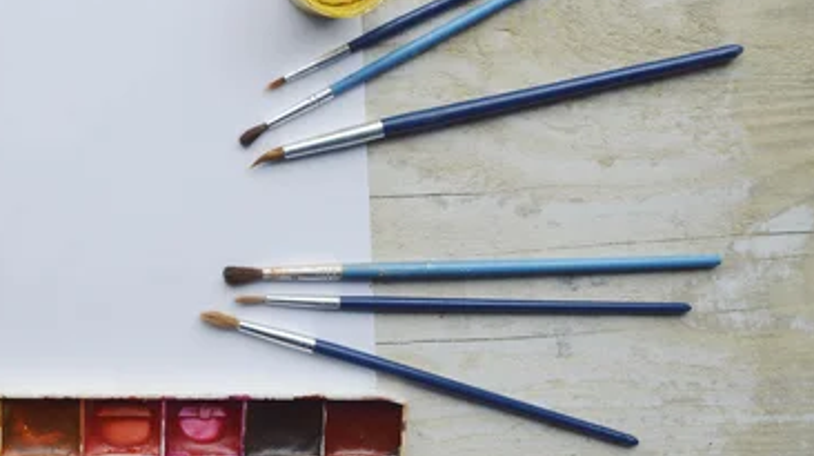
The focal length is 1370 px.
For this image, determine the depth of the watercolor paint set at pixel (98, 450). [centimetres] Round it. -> I'd estimate 49 centimetres.
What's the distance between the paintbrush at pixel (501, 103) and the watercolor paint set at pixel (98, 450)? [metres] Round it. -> 0.19 metres
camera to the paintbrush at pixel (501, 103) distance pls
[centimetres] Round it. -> Estimated at 48 centimetres.
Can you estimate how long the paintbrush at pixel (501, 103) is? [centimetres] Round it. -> I make the paintbrush at pixel (501, 103) about 18 centimetres.
